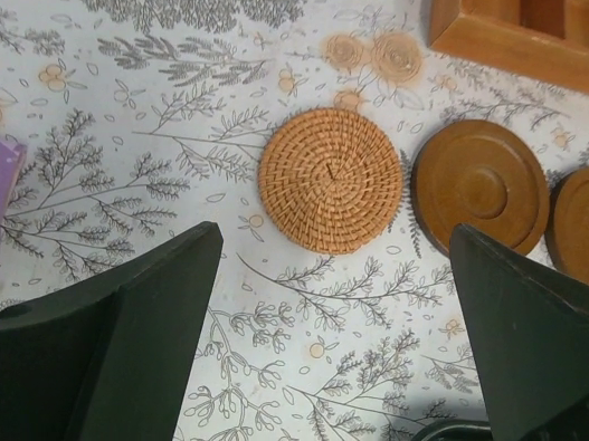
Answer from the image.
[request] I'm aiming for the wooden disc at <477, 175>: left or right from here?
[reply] Right
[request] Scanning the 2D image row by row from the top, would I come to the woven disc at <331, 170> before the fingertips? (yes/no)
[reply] Yes
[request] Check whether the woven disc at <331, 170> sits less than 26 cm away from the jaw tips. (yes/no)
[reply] Yes
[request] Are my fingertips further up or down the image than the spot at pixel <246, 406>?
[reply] Up
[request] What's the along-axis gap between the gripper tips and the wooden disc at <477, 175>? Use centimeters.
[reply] 12.6 cm
